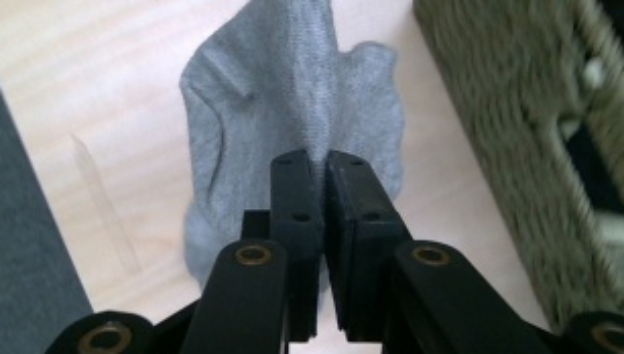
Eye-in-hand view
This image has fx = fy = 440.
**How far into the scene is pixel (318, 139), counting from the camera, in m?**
0.120 meters.

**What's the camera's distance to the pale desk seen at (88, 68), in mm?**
Close to 256 millimeters.

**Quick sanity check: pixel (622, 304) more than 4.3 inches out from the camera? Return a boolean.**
True

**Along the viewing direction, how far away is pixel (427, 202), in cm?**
The depth is 25.7 centimeters.

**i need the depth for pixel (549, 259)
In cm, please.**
22.6 centimeters from the camera.

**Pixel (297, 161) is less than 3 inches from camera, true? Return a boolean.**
False

